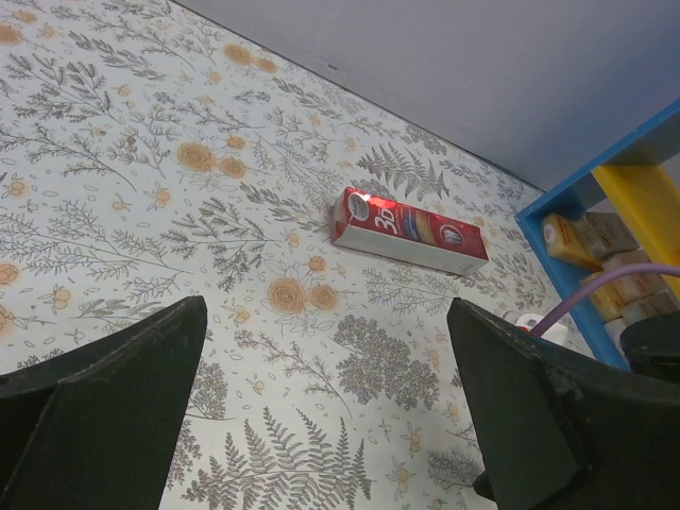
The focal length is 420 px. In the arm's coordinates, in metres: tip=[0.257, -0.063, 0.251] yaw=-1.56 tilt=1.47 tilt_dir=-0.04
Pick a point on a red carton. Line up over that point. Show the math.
Red carton: pixel (372, 223)
Going straight down, the gripper lands at: (193, 428)
Gap right in the picture ≈ 0.145 m
Gap up in the picture ≈ 0.223 m
Picture right, in the arm's axes = (cos(yaw), sin(yaw)) = (cos(-1.56), sin(-1.56)) = (0.011, -1.000)
Picture up, in the arm's axes = (-sin(yaw), cos(yaw)) = (1.000, 0.011)
Move = gap right × picture right + gap up × picture up = 0.145 × (0.011, -1.000) + 0.223 × (1.000, 0.011) = (0.225, -0.143) m
Target = tip + move = (0.257, -0.063) + (0.225, -0.143) = (0.482, -0.206) m
Length of the move = √(0.225² + (-0.143)²) = 0.267 m
Lined up already (within 0.02 m)? 0.267 ≥ 0.02, so no
